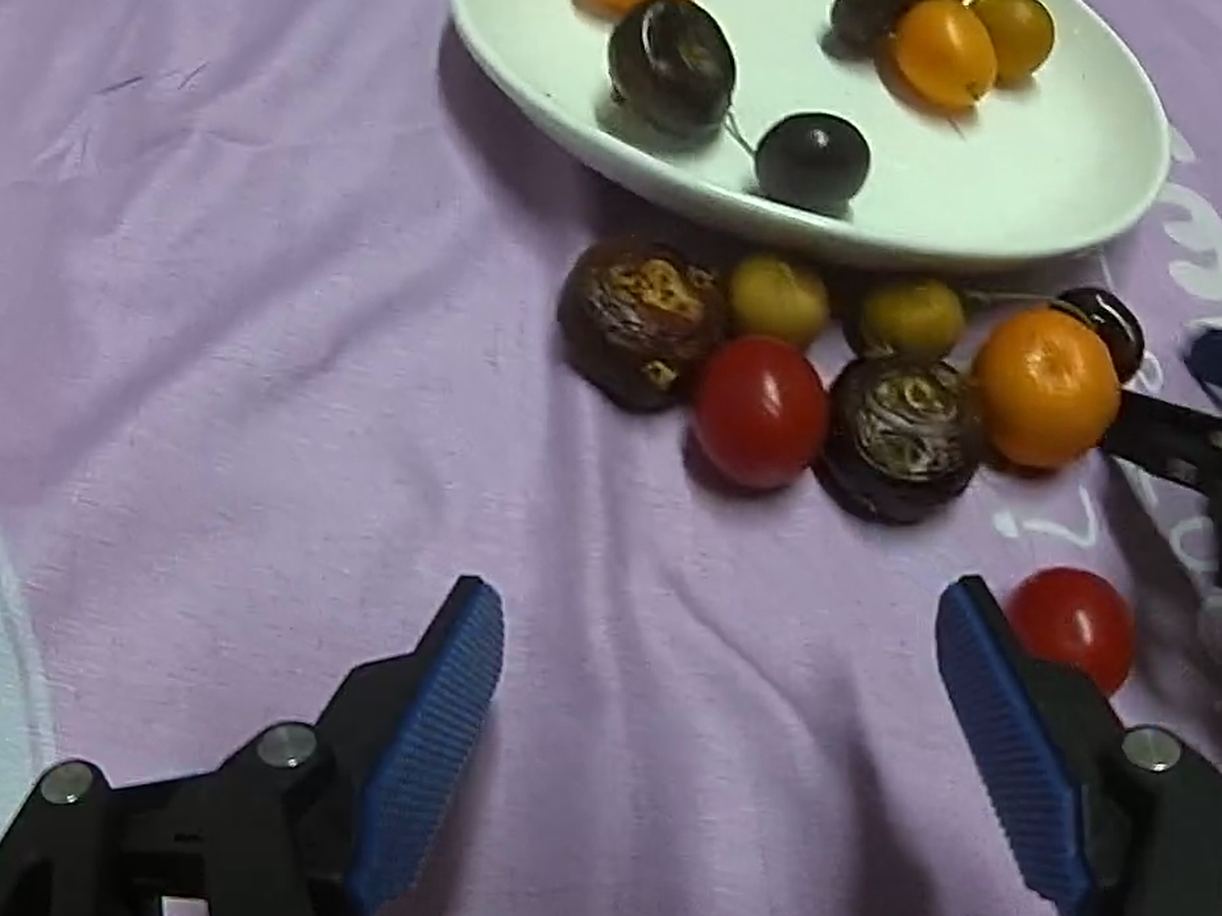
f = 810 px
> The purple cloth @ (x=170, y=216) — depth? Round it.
0.19 m
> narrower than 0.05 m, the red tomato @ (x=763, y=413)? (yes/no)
yes
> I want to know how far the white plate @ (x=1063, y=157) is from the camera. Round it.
0.27 m
